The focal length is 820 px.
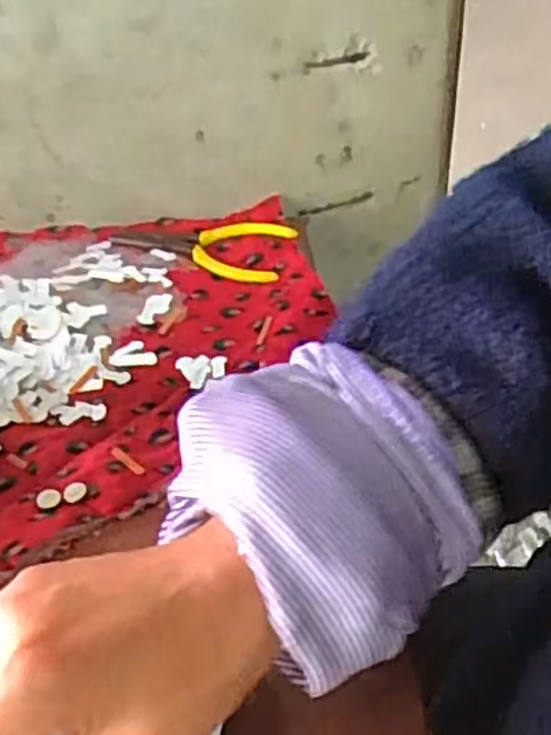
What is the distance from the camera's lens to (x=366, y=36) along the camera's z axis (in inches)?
20.98

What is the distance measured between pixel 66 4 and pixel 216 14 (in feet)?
0.283

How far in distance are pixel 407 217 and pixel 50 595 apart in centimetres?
44.0

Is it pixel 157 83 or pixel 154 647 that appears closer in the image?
pixel 154 647

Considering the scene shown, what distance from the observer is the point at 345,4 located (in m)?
0.523

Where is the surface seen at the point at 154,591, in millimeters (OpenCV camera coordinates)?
(-39, 73, 261)

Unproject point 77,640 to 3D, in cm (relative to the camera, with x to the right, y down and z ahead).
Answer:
(-6.0, 8.2, 24.1)

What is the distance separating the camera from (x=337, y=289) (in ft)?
2.071

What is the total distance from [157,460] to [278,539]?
0.178 metres

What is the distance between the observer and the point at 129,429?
44.6cm

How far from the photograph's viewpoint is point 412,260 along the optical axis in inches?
12.57

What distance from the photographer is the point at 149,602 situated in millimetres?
256

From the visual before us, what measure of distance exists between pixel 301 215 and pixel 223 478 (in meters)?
0.372

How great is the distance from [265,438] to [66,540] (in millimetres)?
166

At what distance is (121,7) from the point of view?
1.646 feet

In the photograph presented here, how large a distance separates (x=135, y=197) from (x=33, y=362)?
157 millimetres

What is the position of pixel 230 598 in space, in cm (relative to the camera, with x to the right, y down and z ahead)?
(-1.5, 7.7, 26.7)

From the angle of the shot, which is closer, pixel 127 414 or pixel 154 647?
pixel 154 647

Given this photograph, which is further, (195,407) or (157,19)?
(157,19)

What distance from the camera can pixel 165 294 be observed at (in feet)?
1.739

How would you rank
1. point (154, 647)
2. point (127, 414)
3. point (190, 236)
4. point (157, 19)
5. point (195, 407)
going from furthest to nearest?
point (190, 236) → point (157, 19) → point (127, 414) → point (195, 407) → point (154, 647)

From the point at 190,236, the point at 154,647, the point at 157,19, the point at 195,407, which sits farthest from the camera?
the point at 190,236

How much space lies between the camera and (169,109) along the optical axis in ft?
1.797
